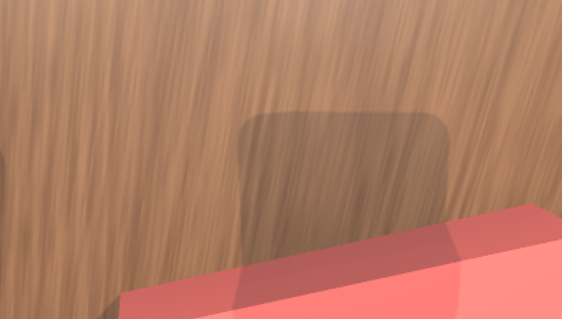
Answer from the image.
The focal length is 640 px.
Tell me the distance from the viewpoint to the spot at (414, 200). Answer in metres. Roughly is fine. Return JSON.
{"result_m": 0.15}
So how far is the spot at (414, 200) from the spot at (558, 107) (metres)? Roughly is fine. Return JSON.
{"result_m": 0.03}
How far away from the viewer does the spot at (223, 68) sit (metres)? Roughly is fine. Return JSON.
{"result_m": 0.13}
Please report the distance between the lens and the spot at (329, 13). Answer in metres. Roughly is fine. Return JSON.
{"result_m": 0.13}
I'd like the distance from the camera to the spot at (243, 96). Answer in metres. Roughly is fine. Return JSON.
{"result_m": 0.13}
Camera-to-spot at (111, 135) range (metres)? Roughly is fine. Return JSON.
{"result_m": 0.13}
